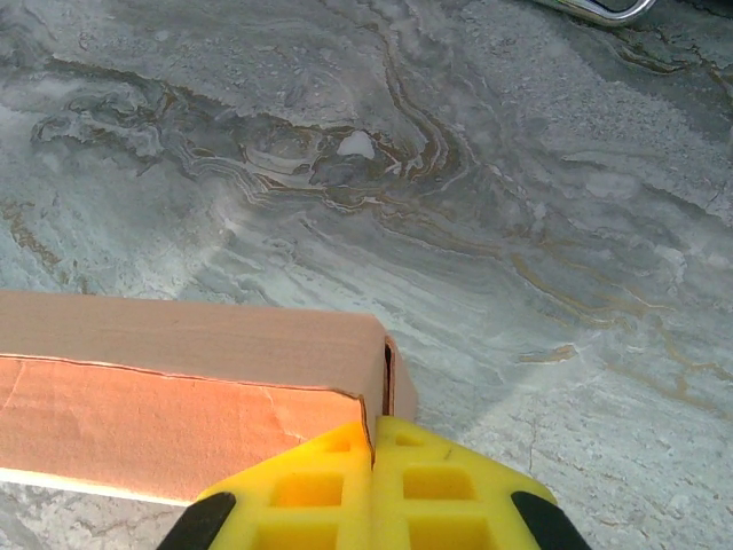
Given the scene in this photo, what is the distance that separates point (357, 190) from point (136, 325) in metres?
0.158

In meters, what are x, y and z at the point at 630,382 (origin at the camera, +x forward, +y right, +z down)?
(0.186, 0.110, 0.045)

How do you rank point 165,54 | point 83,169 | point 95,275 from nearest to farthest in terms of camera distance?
point 95,275, point 83,169, point 165,54

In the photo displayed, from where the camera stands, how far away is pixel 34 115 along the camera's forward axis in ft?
0.998

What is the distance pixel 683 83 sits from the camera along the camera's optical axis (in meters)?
0.233

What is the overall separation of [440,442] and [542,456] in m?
0.125

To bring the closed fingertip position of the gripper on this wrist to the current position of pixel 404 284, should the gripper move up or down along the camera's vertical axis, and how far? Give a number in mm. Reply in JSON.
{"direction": "up", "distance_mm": 31}

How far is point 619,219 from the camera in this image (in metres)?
0.212

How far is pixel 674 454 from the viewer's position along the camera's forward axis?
0.174 meters

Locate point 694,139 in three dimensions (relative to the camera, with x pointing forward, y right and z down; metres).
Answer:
(0.221, 0.163, -0.068)

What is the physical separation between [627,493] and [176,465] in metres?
0.166

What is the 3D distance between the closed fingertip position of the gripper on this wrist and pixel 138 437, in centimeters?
5.7

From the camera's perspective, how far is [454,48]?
0.266m

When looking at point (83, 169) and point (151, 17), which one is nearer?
point (83, 169)

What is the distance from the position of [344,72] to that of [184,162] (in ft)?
0.364

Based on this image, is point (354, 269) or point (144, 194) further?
point (144, 194)

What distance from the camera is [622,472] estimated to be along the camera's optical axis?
0.574 ft

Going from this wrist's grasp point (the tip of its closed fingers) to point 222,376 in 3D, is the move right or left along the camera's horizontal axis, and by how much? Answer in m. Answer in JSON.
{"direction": "left", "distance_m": 0.029}

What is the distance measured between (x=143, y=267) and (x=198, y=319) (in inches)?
6.47

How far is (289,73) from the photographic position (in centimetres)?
28.0

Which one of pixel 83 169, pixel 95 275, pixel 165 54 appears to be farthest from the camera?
pixel 165 54

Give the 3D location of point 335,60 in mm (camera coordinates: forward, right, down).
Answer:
(278, -21, -135)

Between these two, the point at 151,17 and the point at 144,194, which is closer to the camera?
the point at 144,194

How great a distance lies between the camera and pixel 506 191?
227mm

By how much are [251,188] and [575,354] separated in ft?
0.613

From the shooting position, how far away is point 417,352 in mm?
205

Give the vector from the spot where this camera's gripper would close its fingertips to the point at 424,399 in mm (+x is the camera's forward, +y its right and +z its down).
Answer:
(104, 24, 19)
